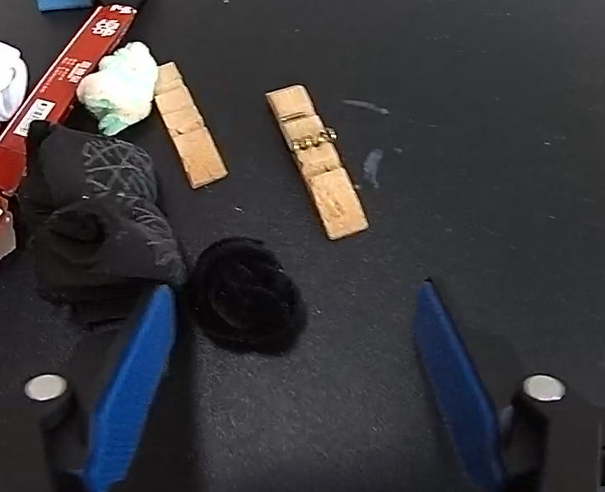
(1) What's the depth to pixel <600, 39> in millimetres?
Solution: approx. 185mm
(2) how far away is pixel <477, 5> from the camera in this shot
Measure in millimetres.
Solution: approx. 195mm
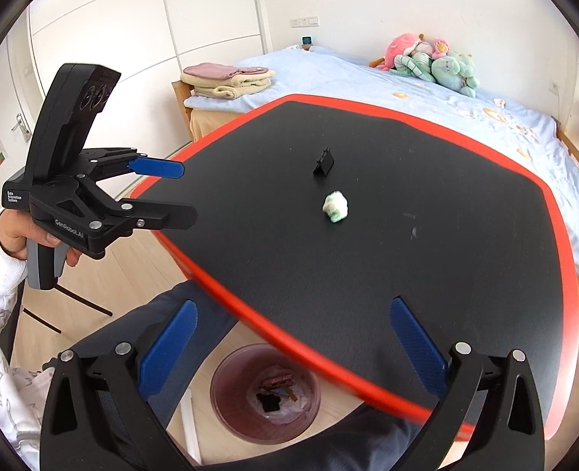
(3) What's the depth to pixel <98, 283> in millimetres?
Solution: approx. 810mm
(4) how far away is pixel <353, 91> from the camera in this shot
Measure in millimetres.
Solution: approx. 747mm
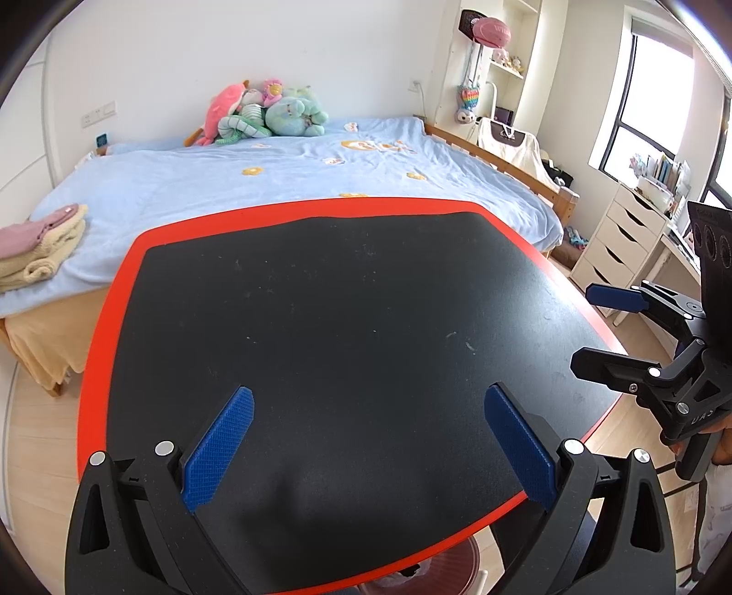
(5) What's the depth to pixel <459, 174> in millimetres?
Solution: approx. 972mm
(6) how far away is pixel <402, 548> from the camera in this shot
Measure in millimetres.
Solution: approx. 148mm
